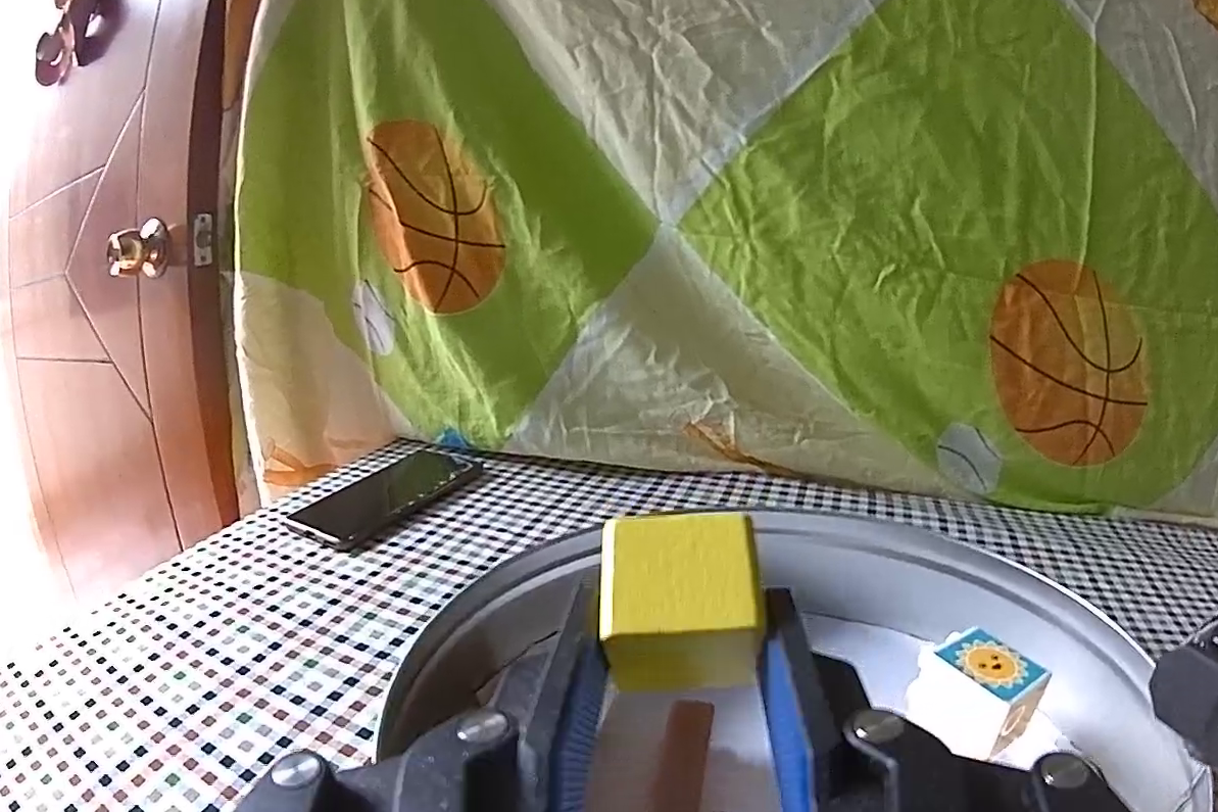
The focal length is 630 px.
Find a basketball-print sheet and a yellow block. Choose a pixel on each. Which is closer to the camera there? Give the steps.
Basketball-print sheet: pixel (928, 123), depth ≈ 36.7 cm
Yellow block: pixel (684, 607), depth ≈ 10.5 cm
Compare the depths: 10.5 < 36.7
Answer: yellow block
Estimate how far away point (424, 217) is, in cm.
44.9
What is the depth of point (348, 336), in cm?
51.6
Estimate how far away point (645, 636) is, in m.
0.10
